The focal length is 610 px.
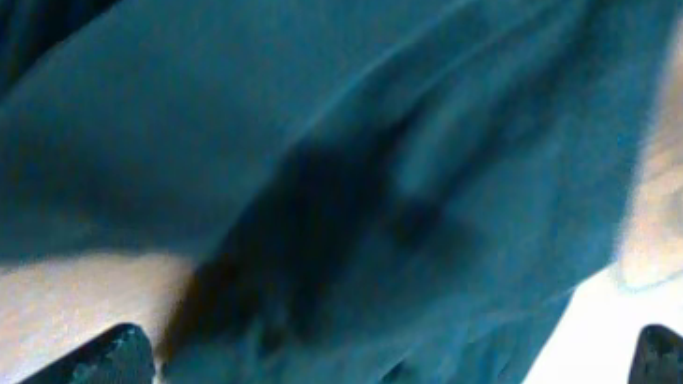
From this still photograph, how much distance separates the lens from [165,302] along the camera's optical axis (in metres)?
0.265

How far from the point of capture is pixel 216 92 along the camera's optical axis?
0.447 feet

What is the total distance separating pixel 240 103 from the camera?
0.137m

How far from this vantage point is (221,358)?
0.251 metres

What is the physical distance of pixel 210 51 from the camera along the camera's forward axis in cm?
13.1

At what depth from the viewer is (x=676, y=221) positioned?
43.9 centimetres

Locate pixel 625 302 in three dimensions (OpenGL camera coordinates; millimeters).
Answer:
(186, -72, -391)

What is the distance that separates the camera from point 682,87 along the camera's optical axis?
0.491 metres

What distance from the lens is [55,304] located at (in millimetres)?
247

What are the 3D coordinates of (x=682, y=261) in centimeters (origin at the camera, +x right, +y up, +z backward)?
(24.7, -5.1, -42.9)

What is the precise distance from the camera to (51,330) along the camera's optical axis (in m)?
0.244

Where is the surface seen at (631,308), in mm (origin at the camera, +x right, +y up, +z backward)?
(191, -76, -393)
